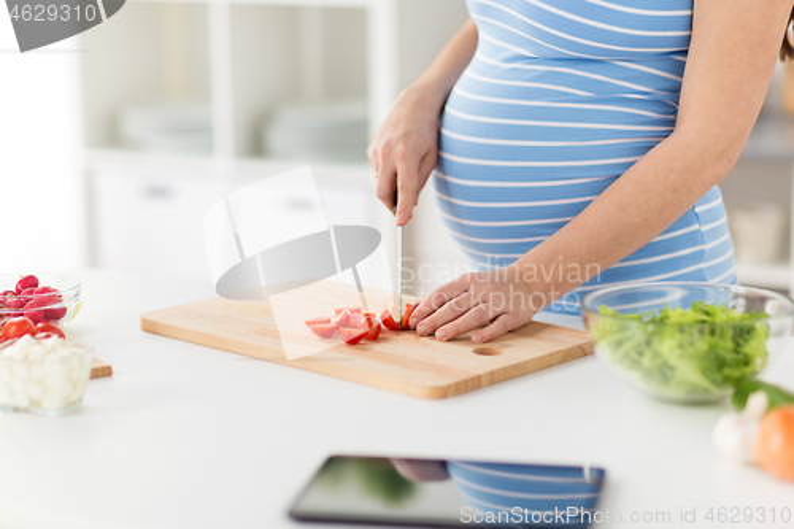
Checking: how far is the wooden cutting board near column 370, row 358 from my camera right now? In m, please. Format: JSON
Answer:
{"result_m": 1.28}
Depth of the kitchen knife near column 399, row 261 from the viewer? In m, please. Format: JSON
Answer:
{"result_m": 1.40}
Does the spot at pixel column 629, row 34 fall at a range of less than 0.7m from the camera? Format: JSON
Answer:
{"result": false}
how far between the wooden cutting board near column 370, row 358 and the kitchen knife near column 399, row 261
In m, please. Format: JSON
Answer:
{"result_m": 0.16}
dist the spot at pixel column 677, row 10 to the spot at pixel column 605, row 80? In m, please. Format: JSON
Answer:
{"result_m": 0.11}
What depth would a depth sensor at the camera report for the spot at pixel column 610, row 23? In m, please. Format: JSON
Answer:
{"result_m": 1.43}
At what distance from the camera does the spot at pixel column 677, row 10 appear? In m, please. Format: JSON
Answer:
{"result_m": 1.41}
